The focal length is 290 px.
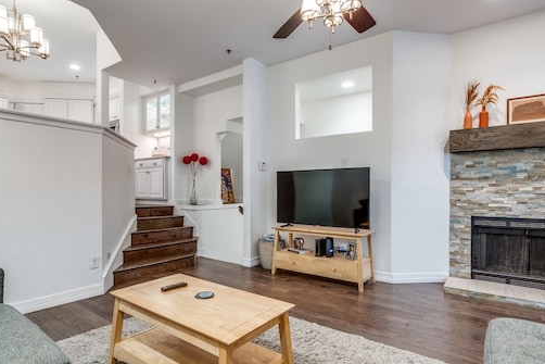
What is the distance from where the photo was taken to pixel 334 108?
5.91 m

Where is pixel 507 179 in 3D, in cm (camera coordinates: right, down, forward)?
(255, -1, 336)

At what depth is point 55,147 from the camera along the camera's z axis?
266 centimetres

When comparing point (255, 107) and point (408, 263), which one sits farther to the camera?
point (255, 107)

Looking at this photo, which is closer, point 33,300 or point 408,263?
point 33,300

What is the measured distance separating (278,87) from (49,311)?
391 cm

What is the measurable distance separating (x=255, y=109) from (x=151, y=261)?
2614 millimetres

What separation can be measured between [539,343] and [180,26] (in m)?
3.99

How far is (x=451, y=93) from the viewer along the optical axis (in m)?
3.71

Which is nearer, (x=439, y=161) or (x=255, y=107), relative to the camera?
(x=439, y=161)

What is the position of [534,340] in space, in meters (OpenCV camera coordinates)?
(1.13, 0.69, 1.30)

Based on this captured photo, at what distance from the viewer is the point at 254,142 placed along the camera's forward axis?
4.31 metres

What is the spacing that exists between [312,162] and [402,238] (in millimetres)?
1508

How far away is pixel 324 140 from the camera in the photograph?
13.4 feet

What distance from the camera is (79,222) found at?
2822 millimetres

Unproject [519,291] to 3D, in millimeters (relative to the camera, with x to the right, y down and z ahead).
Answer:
(2465, 1108, 3038)

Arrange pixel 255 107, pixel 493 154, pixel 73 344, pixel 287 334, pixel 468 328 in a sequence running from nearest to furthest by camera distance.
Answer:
1. pixel 287 334
2. pixel 73 344
3. pixel 468 328
4. pixel 493 154
5. pixel 255 107

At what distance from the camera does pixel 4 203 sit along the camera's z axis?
7.66ft

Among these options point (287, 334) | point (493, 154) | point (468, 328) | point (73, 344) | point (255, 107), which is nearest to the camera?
point (287, 334)

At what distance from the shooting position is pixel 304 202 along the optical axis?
3888 mm

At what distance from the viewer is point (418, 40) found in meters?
3.71

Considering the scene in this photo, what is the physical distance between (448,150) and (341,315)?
7.85 feet

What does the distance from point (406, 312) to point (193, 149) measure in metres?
4.43
